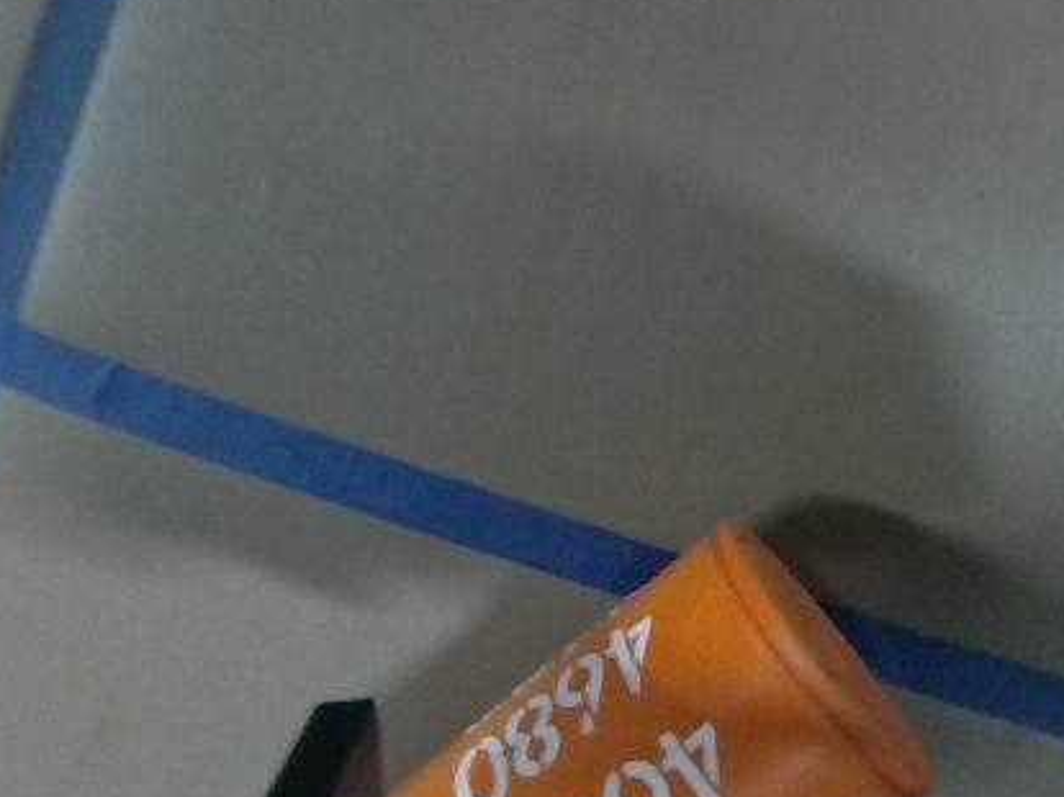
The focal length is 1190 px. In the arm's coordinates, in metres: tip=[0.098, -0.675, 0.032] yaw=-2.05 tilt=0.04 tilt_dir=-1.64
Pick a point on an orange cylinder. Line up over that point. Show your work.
Orange cylinder: at (705, 752)
Spot straight below the gripper: (734, 722)
Error right in the image ≈ -0.005 m
Error up in the image ≈ 0.001 m
Image right, in the arm's axes = (cos(yaw), sin(yaw)) = (cos(-2.05), sin(-2.05)) = (-0.461, -0.887)
Image up, in the arm's axes = (-sin(yaw), cos(yaw)) = (0.887, -0.461)
Move = error right × image right + error up × image up = -0.005 × (-0.461, -0.887) + 0.001 × (0.887, -0.461) = (0.003, 0.004) m
Goal = tip + move = (0.098, -0.675) + (0.003, 0.004) = (0.101, -0.671) m
Length of the move = √(0.003² + 0.004²) = 0.005 m
Already lined up (within 0.02 m)? 0.005 < 0.02, so yes
